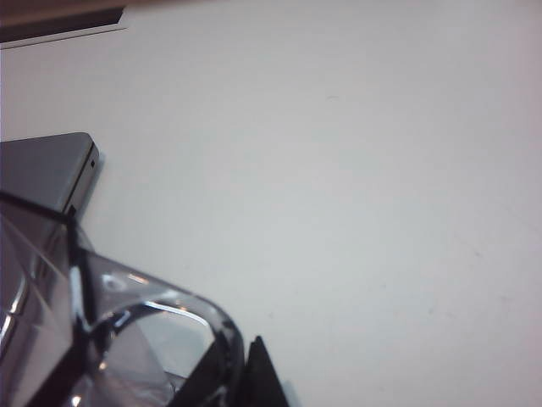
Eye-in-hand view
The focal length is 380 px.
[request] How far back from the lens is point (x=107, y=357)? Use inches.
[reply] Approximately 6.3 inches.
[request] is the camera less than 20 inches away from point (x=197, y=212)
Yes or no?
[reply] yes
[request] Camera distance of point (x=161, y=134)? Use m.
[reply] It's roughly 0.281 meters from the lens.
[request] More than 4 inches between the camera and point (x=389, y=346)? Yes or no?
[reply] yes
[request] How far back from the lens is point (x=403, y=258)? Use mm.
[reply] Roughly 190 millimeters.
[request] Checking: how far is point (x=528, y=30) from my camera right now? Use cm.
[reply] Maybe 31.0 centimeters.
